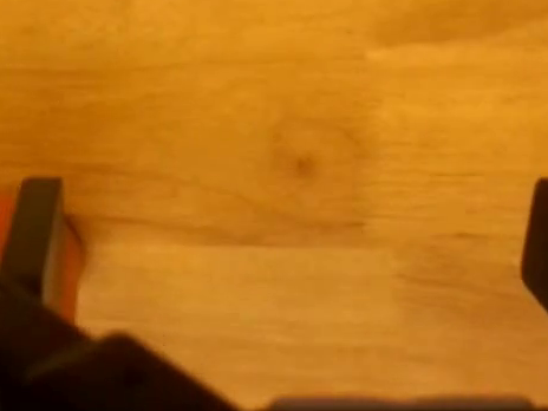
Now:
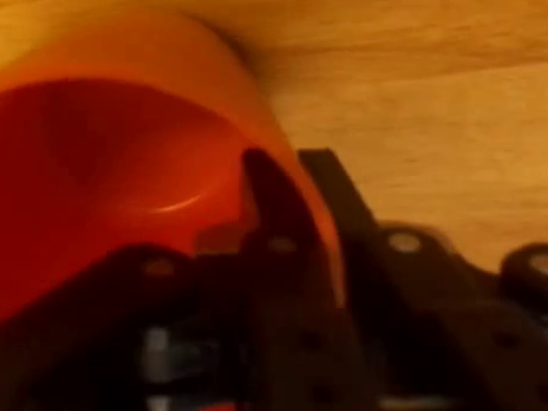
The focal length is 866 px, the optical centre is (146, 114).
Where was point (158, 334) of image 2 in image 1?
on the gripper
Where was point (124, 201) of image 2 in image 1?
hidden
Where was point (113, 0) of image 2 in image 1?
[12, 173]
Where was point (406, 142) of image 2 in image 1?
[180, 283]
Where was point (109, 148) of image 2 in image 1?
out of view
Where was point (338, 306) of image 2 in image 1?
on the gripper
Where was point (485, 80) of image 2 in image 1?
[227, 253]
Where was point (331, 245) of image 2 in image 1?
on the gripper
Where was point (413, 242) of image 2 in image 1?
on the gripper
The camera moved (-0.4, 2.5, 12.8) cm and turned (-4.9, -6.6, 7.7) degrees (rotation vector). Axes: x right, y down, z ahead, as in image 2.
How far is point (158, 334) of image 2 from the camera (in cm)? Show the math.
Same point in image 1: it moves with the camera, so can't triangulate
Depth ≈ 11.4 cm
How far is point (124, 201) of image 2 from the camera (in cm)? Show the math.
Same point in image 1: hidden, so can't triangulate
Depth ≈ 22.1 cm
